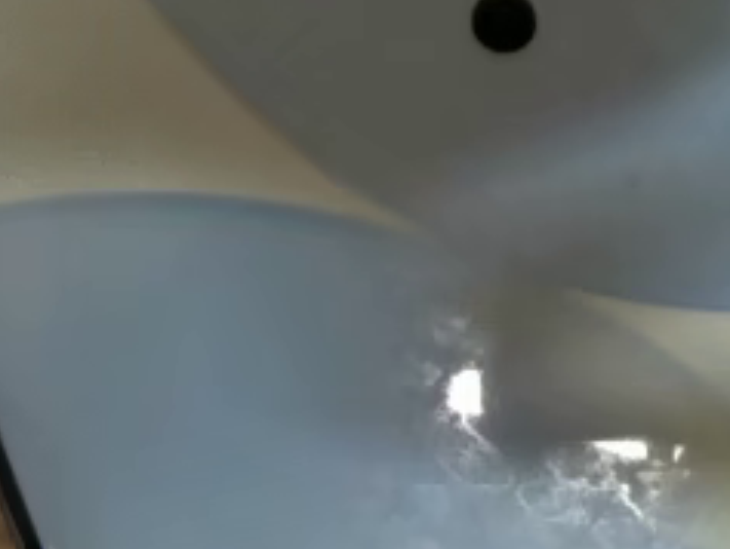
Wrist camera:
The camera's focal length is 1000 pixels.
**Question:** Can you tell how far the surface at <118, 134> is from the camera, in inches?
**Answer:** About 2.5in.

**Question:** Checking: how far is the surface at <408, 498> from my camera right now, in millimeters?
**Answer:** Close to 72mm.

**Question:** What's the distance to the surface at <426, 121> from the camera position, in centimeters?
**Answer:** I'd estimate 5.9cm.

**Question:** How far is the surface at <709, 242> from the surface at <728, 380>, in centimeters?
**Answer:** 1.0cm

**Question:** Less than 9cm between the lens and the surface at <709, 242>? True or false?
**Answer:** True.

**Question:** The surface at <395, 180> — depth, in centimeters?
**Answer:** Approximately 6.1cm.

